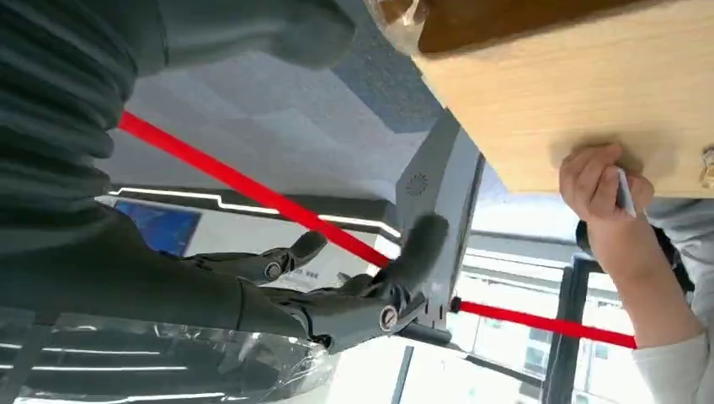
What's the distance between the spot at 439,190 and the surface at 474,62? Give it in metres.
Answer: 0.97
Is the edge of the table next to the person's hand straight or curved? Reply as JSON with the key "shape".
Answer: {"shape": "straight"}
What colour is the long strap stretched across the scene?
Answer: The long strap is red.
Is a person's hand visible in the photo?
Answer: Yes, on the right.
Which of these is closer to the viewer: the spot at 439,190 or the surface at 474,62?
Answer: surface at 474,62
